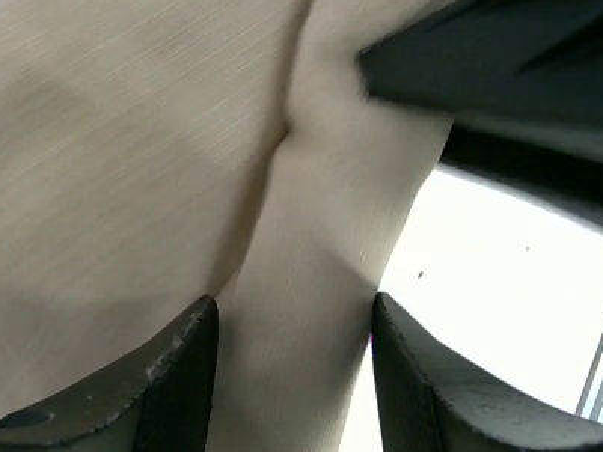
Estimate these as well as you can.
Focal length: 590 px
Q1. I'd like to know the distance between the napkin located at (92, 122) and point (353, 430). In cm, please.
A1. 13.3cm

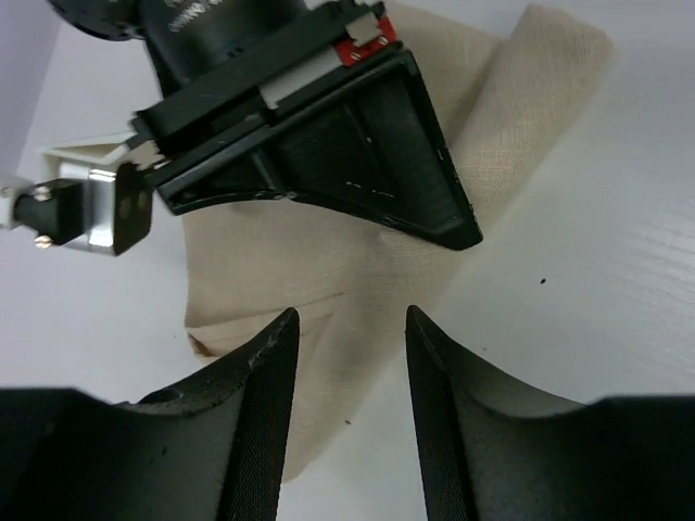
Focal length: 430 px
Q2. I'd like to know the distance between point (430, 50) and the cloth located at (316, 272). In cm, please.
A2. 13.6cm

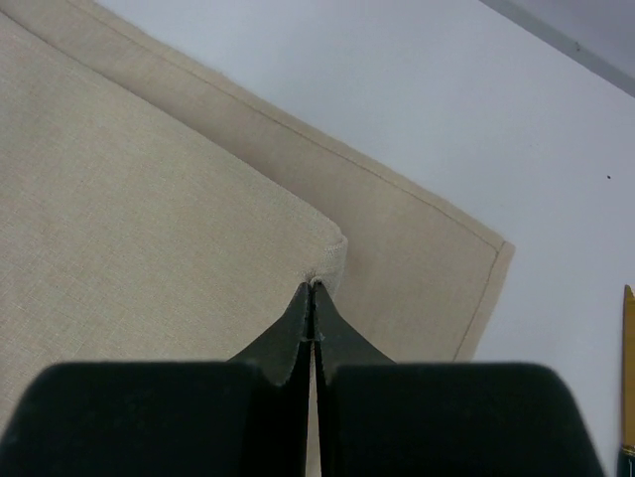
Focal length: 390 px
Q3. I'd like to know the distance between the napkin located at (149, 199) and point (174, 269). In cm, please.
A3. 4.4cm

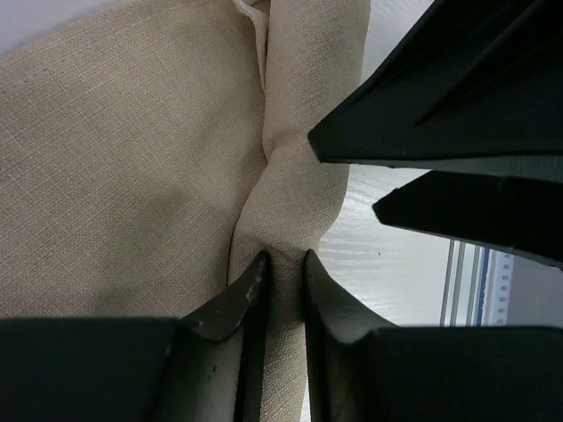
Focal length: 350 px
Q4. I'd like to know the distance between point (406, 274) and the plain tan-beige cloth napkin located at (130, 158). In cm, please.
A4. 19.1cm

